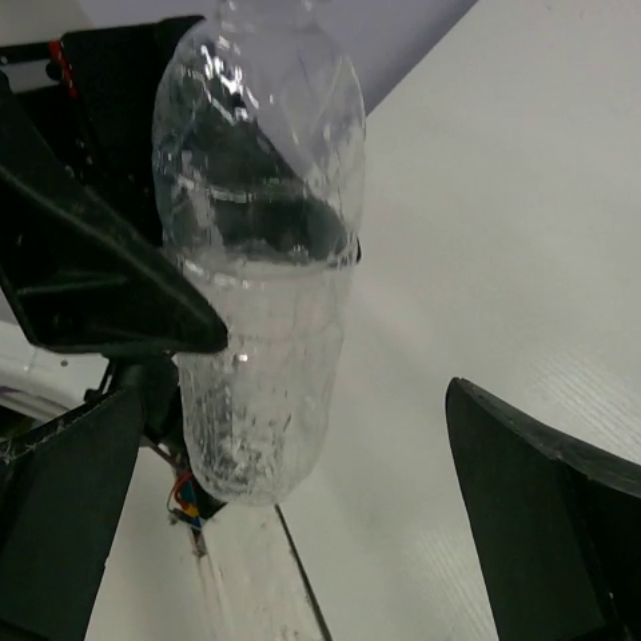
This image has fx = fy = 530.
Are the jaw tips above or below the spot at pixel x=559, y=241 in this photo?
below
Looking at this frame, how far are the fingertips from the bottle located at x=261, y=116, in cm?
7.5
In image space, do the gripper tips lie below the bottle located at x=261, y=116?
yes
